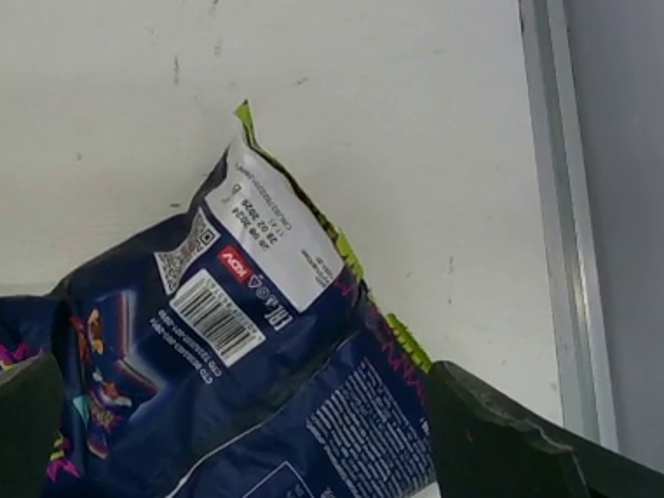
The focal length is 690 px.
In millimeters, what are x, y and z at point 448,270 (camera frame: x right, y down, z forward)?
(59, 12, 355)

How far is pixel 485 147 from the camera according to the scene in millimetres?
373

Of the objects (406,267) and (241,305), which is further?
(406,267)

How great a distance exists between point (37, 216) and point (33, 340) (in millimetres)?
71

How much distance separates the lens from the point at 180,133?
1.106 ft

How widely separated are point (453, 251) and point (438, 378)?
221 millimetres

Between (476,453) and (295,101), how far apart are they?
0.27 metres

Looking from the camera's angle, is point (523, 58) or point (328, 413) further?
point (523, 58)

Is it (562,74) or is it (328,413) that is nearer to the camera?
(328,413)

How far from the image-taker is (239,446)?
253mm

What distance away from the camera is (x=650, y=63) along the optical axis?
1.216 feet

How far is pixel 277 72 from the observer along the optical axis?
35.4 cm

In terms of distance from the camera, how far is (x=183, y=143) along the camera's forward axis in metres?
0.34

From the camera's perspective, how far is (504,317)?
35.8 centimetres

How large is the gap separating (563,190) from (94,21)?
0.26 meters

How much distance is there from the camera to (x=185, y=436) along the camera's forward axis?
25.1 centimetres

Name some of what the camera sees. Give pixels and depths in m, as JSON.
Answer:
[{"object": "metal rail", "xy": [556, 150], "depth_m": 0.390}]

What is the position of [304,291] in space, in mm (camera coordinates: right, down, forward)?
(-11, 17, 272)
